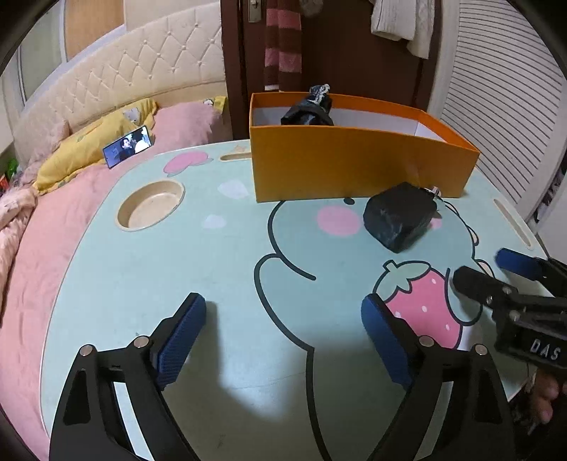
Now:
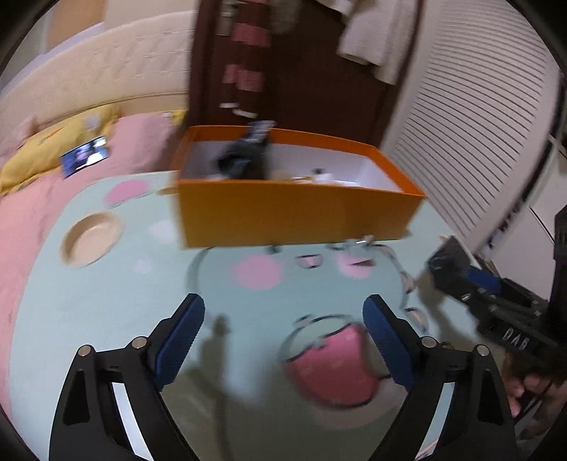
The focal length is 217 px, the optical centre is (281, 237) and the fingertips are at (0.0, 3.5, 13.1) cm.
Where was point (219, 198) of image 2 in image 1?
[294, 144]
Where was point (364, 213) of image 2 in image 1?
[430, 165]
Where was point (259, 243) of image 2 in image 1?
[333, 195]
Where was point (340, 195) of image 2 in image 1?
[409, 144]
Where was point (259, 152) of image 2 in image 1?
[322, 110]
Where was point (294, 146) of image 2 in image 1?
[350, 110]
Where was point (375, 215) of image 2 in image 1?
[440, 168]
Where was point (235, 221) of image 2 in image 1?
[311, 170]
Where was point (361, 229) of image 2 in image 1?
[428, 183]
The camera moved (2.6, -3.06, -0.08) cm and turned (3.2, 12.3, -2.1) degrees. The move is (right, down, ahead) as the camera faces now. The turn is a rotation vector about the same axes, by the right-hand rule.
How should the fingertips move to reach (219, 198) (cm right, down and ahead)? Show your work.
In image 1: (294, 144)
Lens distortion: too large to triangulate
Depth ≈ 14.6 cm
Right of the camera = (x − centre x) × depth / focal length = (219 − 281) × 14.6 / 217 = -4.2 cm
Down from the camera = (y − centre y) × depth / focal length = (198 − 237) × 14.6 / 217 = -2.6 cm
Offset = (right, down, depth) − fingertips = (-4.2, -2.6, 14.6) − (0.0, 3.5, 13.1) = (-4.2, -6.1, 1.5) cm
Would closing now pinch that exact spot? no
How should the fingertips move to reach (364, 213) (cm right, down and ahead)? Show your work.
In image 1: (430, 165)
Lens distortion: too large to triangulate
Depth ≈ 19.0 cm
Right of the camera ≈ 7.7 cm
Down from the camera ≈ -2.2 cm
Offset = (right, down, depth) − fingertips = (7.7, -2.2, 19.0) − (0.0, 3.5, 13.1) = (7.7, -5.7, 5.9) cm
Would closing now pinch that exact spot? no
